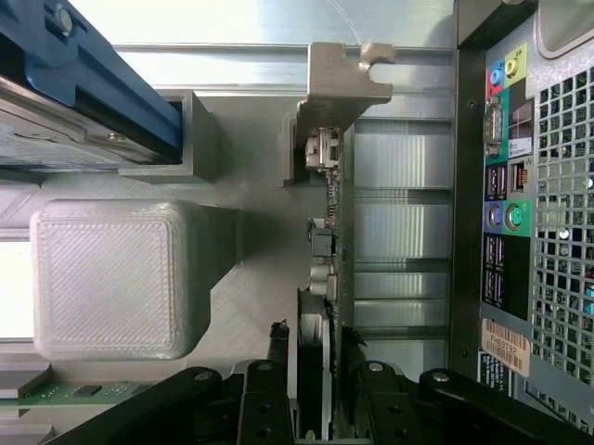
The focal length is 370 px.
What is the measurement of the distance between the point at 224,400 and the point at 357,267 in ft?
0.420

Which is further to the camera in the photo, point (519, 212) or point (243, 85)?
point (243, 85)

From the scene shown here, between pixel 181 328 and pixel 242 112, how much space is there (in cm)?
15.8

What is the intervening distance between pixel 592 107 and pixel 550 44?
38mm

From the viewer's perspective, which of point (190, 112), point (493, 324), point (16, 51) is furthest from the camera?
point (493, 324)

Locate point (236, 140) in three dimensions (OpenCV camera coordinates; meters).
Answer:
(-0.033, -0.047, 0.199)

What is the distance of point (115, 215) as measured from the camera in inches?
2.43

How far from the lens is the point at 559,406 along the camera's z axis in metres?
0.141

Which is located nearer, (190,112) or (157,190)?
(190,112)

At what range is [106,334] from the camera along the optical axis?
0.062 m

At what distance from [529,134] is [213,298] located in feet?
0.567

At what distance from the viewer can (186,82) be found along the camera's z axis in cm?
20.4

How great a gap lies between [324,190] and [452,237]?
7.3cm

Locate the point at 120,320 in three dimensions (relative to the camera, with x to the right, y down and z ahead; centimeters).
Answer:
(-3.0, 1.6, 6.2)

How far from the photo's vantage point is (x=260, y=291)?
0.202 m

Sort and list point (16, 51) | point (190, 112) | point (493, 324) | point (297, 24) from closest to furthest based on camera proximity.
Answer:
point (16, 51) < point (190, 112) < point (493, 324) < point (297, 24)

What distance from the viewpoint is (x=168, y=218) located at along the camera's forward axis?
0.204ft

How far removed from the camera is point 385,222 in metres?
0.209

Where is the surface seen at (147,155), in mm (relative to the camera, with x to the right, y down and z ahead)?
(-60, -29, 145)

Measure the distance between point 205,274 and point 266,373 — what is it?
0.043m

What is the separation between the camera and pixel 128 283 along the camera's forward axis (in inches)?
2.42

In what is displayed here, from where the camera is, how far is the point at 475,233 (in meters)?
0.193

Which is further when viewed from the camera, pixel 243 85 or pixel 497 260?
pixel 243 85
